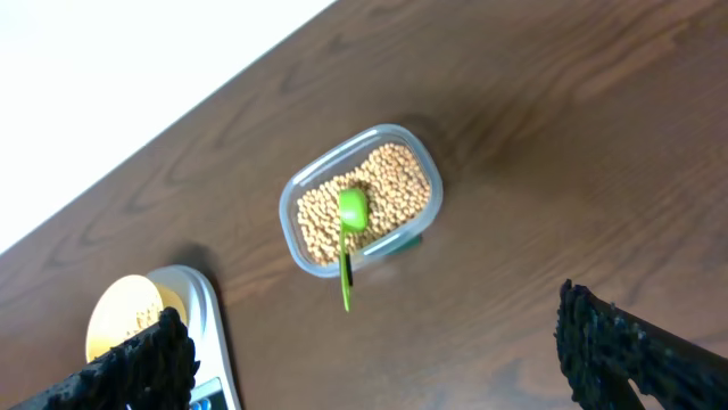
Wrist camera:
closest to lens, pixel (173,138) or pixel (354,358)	pixel (354,358)
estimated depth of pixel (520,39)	42.1 cm
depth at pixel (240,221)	49.8 cm
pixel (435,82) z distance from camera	44.6 cm
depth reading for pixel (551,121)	37.1 cm
